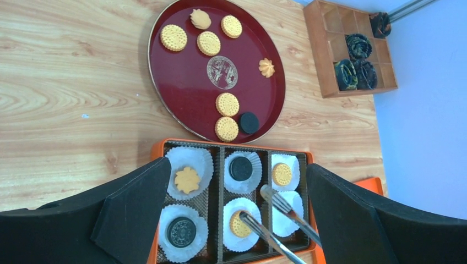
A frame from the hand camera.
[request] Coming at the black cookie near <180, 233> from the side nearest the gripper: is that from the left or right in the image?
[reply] right
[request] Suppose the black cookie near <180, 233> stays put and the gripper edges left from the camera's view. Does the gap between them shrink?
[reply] yes
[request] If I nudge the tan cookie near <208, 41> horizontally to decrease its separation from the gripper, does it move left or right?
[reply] right
